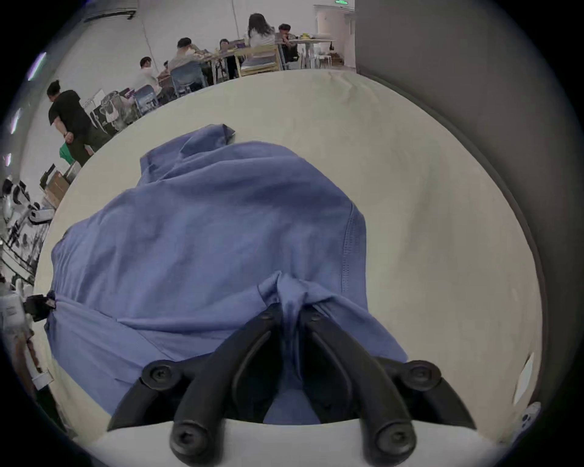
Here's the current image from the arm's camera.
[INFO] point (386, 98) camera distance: 11.8 in.
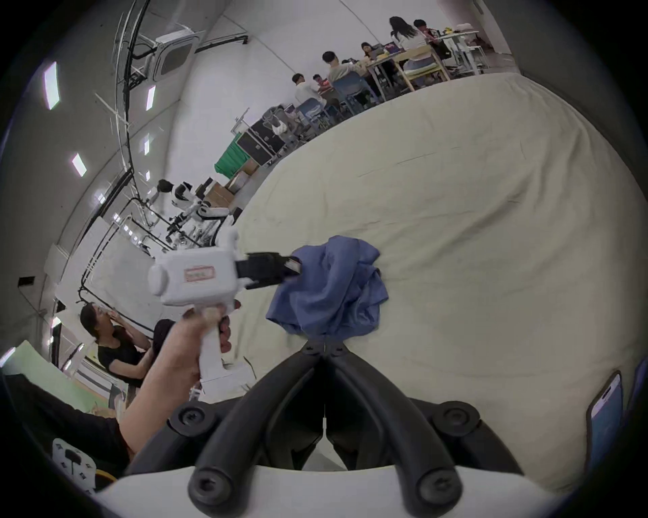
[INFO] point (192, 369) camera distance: 7.8 in.
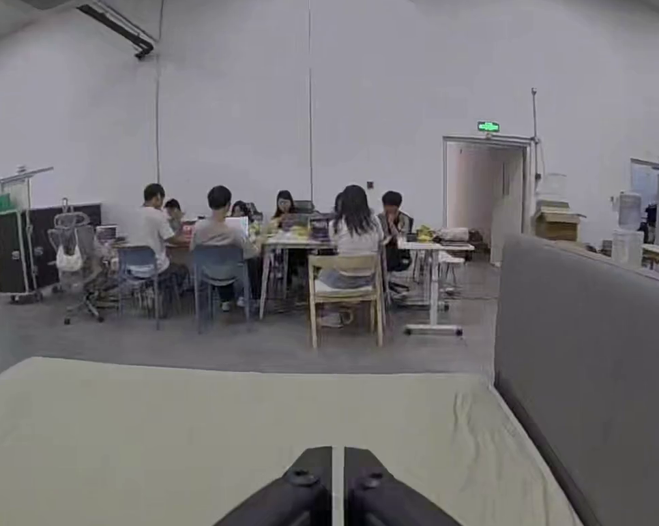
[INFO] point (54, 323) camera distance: 136.6 in.
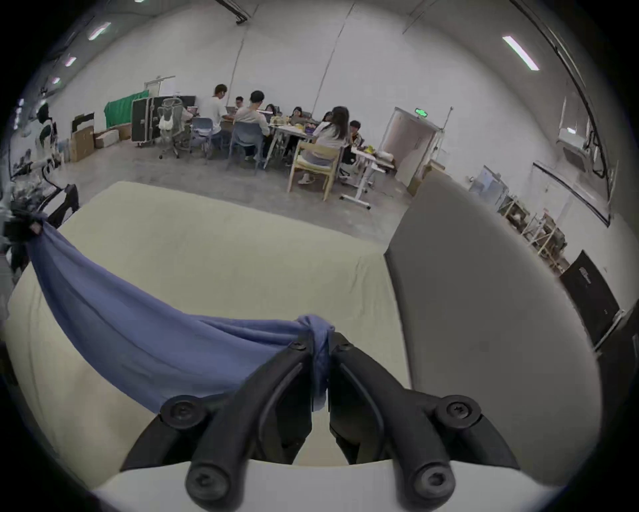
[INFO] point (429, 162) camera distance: 176.3 in.
